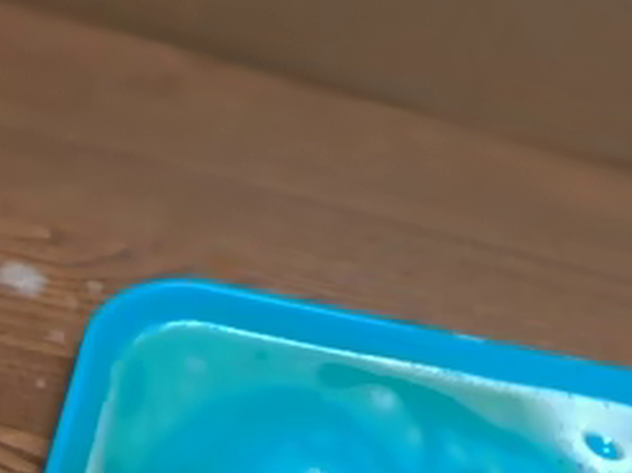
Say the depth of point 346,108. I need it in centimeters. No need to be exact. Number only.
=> 59
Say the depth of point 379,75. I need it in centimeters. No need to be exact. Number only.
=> 62
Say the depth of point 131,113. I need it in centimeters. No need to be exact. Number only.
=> 50
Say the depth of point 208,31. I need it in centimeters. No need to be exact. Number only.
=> 61
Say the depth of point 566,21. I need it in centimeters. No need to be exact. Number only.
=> 58
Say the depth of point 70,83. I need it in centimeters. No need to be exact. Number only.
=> 51
